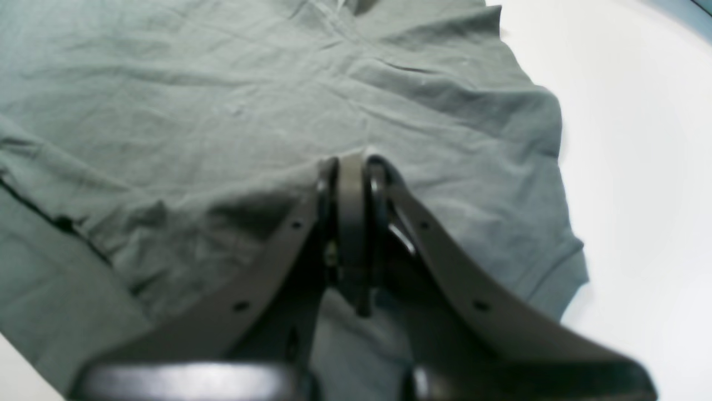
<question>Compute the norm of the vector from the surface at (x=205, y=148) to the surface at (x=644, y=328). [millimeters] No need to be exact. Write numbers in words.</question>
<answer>two hundred ninety-seven millimetres</answer>
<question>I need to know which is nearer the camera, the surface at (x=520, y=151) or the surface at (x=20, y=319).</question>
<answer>the surface at (x=20, y=319)</answer>
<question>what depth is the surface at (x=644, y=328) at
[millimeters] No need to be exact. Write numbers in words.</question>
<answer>one hundred seventy-six millimetres</answer>
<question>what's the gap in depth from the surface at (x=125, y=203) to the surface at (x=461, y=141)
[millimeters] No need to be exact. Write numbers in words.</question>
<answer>forty-one millimetres</answer>
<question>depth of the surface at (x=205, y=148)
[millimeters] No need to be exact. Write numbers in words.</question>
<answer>two hundred eleven millimetres</answer>
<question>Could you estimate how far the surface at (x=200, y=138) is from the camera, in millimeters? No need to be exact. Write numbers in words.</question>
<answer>two hundred fourteen millimetres</answer>
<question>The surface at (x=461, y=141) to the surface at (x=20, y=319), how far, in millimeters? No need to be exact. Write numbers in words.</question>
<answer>two hundred eighty-three millimetres</answer>
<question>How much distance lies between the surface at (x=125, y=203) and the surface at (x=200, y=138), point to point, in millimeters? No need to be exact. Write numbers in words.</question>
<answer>sixty-two millimetres</answer>
